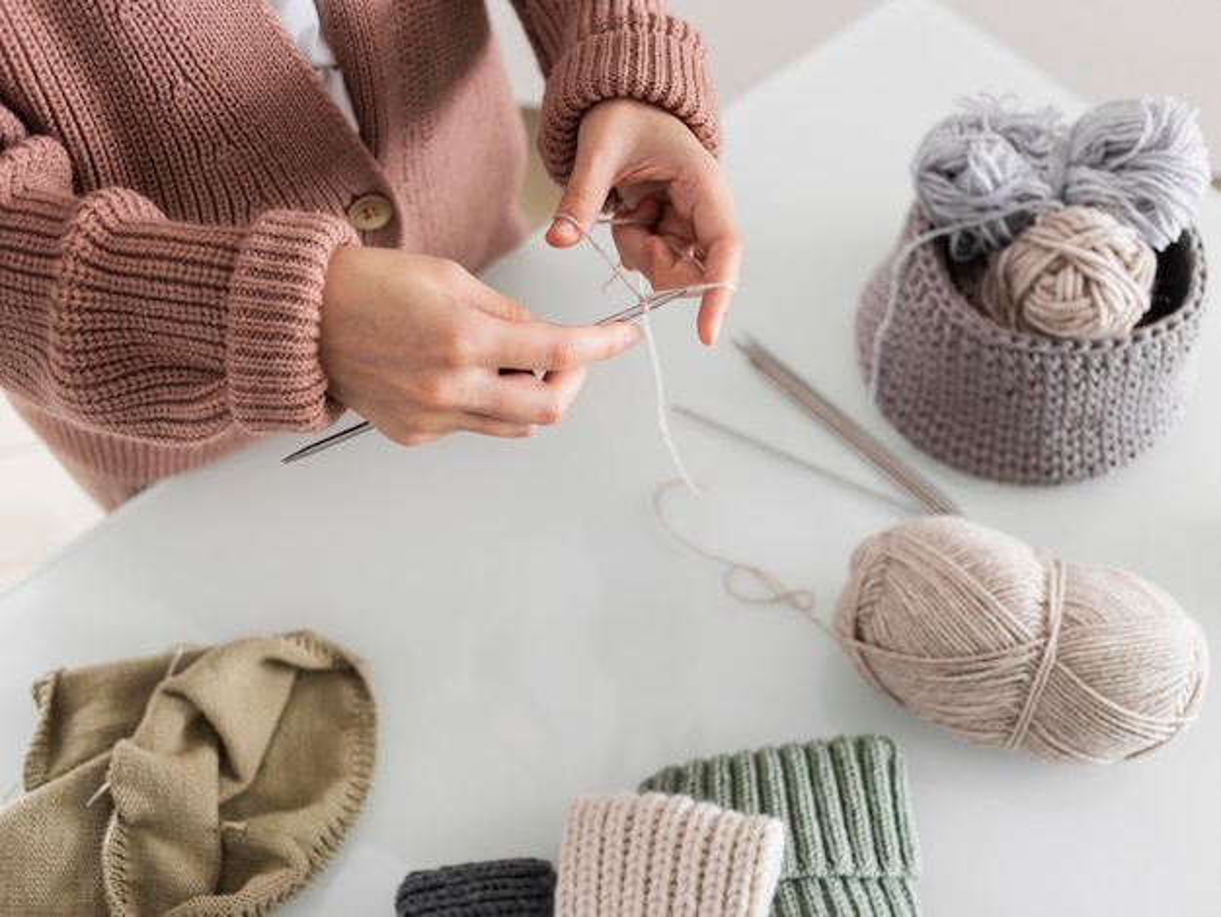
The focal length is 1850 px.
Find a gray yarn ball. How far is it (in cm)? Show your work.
Position in the image: (987, 174)
Opposite edges: (941, 229), (1048, 108)
Size in pixels = √((1048 − 941)² + (229 − 108)²) = 162 px
True size ≈ 7.5 cm
Depth = focal length × true size ÷ size in pixels = 1850 × 7.5 ÷ 162 = 85.6 cm
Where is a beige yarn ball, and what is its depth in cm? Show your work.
Position in the image: (1021, 644)
Opposite edges: (845, 590), (1200, 699)
Size in pixels = √((1200 − 845)² + (699 − 590)²) = 371 px
True size ≈ 16.0 cm
Depth = focal length × true size ÷ size in pixels = 1850 × 16.0 ÷ 371 = 79.8 cm
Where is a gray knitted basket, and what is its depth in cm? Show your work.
Position in the image: (1024, 375)
Opposite edges: (861, 359), (1192, 383)
Size in pixels = √((1192 − 861)² + (383 − 359)²) = 332 px
True size ≈ 15.6 cm
Depth = focal length × true size ÷ size in pixels = 1850 × 15.6 ÷ 332 = 86.9 cm
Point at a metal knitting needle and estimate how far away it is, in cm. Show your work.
Position in the image: (367, 428)
Opposite edges: (281, 463), (683, 287)
Size in pixels = √((683 − 281)² + (463 − 287)²) = 439 px
True size ≈ 18.9 cm
Depth = focal length × true size ÷ size in pixels = 1850 × 18.9 ÷ 439 = 79.6 cm
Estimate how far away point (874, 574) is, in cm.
82.5
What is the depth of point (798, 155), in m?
1.02
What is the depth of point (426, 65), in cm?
88.6
